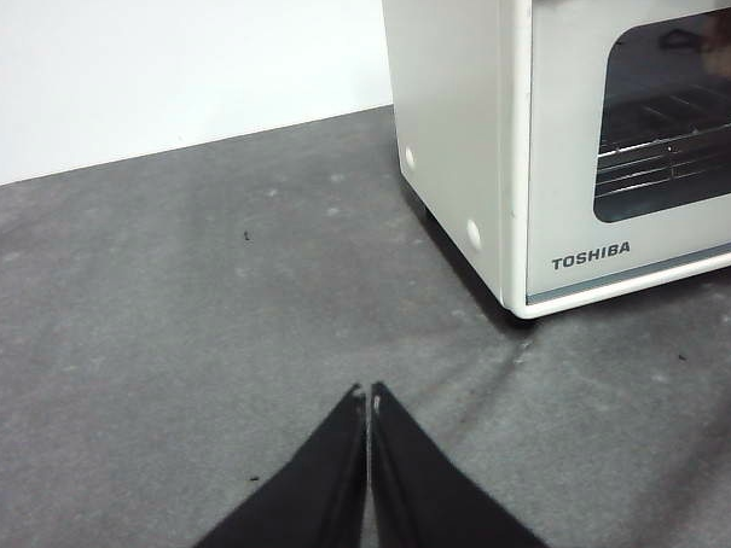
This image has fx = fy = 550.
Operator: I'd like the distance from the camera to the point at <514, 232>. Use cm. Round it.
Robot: 25 cm.
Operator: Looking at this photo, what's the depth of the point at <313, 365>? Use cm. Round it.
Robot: 32 cm.
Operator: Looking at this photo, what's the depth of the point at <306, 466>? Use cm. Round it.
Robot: 8 cm.
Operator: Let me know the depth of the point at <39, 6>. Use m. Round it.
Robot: 0.58 m.
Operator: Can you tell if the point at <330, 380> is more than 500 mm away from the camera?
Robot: No.
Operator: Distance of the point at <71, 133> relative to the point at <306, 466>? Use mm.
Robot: 685 mm.
